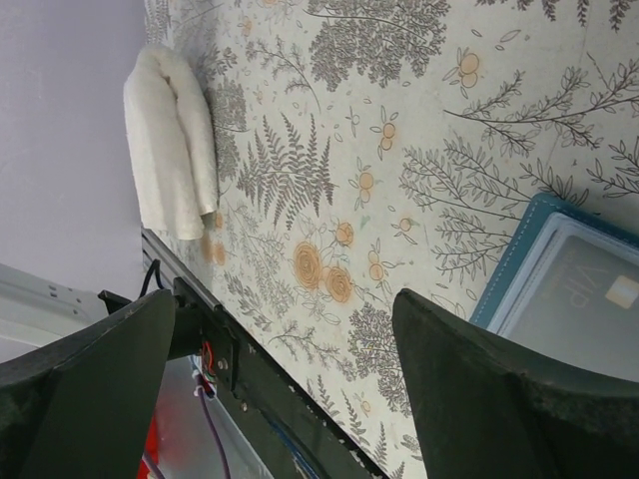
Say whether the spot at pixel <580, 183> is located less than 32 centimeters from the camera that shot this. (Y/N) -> Y
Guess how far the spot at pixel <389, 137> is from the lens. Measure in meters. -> 0.270 meters
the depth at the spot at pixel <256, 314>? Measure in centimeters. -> 44.0 centimeters
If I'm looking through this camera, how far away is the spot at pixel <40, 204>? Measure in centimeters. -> 64.5 centimeters
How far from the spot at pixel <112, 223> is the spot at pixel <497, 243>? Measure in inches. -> 26.5 inches
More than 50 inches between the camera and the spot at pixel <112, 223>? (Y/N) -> N
